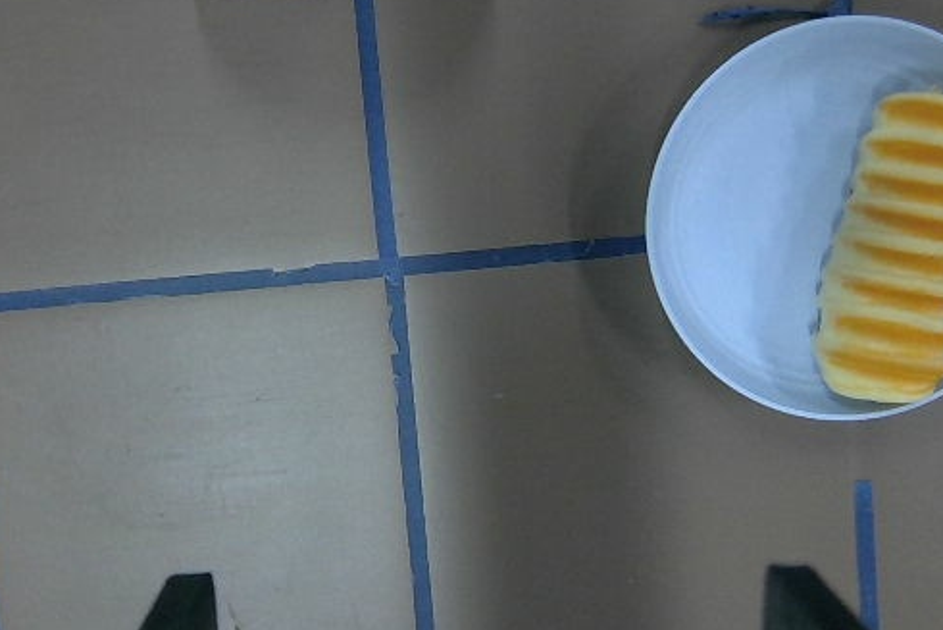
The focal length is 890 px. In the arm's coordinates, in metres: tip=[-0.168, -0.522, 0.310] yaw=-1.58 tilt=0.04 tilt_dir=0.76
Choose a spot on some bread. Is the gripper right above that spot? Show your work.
Bread: at (911, 274)
Where the gripper would land: (454, 326)
Gap right in the image ≈ 0.224 m
Gap up in the image ≈ 0.029 m
Image right, in the arm's axes = (cos(yaw), sin(yaw)) = (cos(-1.58), sin(-1.58)) = (-0.009, -1.000)
Image up, in the arm's axes = (-sin(yaw), cos(yaw)) = (1.000, -0.009)
Move = gap right × image right + gap up × image up = 0.224 × (-0.009, -1.000) + 0.029 × (1.000, -0.009) = (0.027, -0.224) m
New position = tip + move = (-0.168, -0.522) + (0.027, -0.224) = (-0.141, -0.746) m
Distance to move = √(0.027² + (-0.224)²) = 0.226 m
Lined up (within 0.02 m)? 0.226 ≥ 0.02, so no
